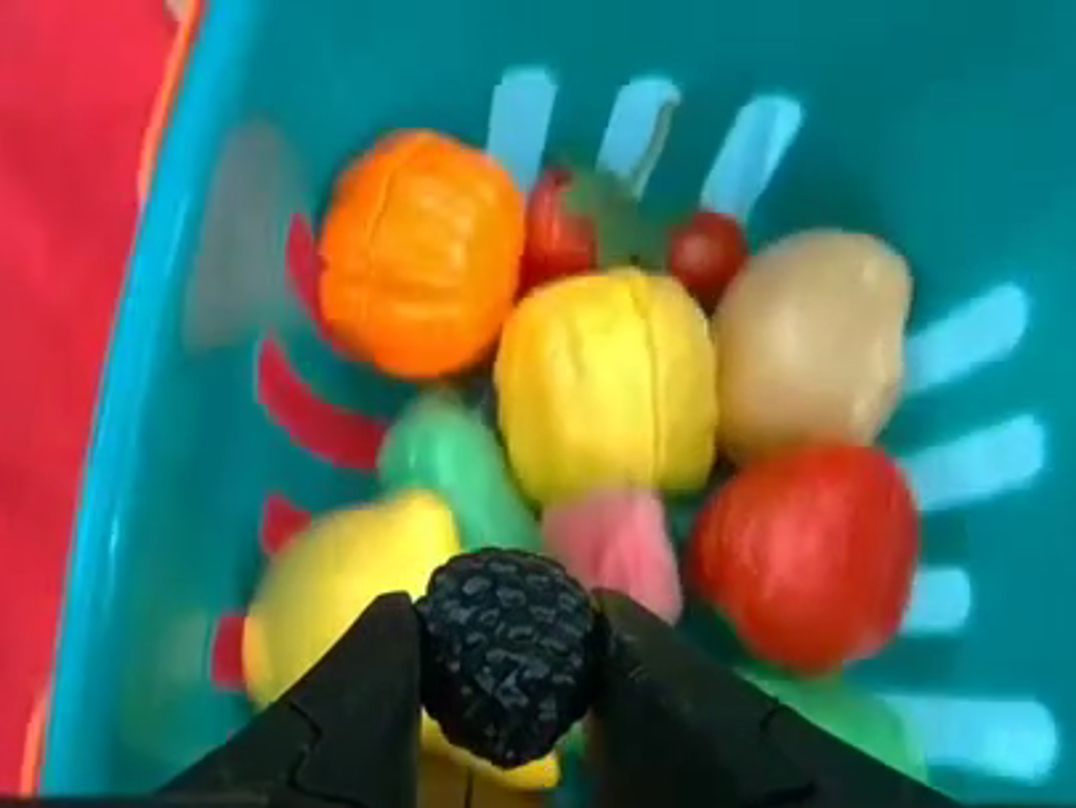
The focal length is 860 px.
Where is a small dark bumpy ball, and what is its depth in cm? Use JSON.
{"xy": [508, 609], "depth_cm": 9.6}
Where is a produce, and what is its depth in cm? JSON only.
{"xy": [421, 251], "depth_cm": 16.6}
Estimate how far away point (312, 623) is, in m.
0.149
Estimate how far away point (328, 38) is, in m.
0.148
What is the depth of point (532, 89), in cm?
18.8
